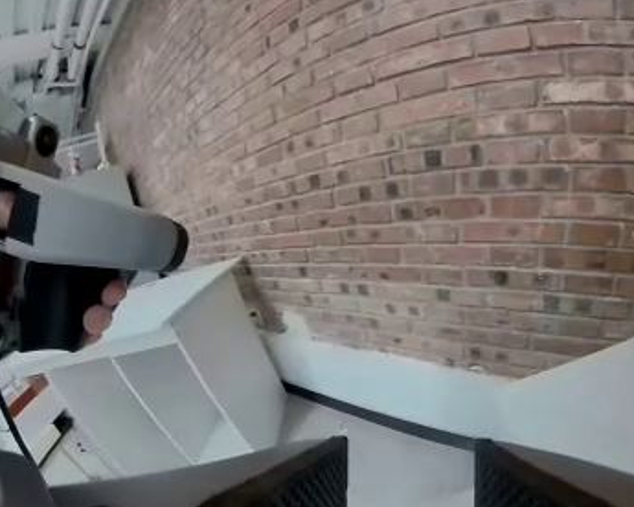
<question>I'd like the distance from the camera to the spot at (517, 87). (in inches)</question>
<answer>about 17.3 in</answer>
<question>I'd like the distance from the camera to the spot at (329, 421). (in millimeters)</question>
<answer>about 1136 mm</answer>
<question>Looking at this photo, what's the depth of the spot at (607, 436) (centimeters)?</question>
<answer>about 10.0 cm</answer>
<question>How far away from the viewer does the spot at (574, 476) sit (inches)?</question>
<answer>about 1.4 in</answer>
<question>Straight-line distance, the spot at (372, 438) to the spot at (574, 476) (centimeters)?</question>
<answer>about 117.1 cm</answer>
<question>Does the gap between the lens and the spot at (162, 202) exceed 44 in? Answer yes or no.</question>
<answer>yes</answer>
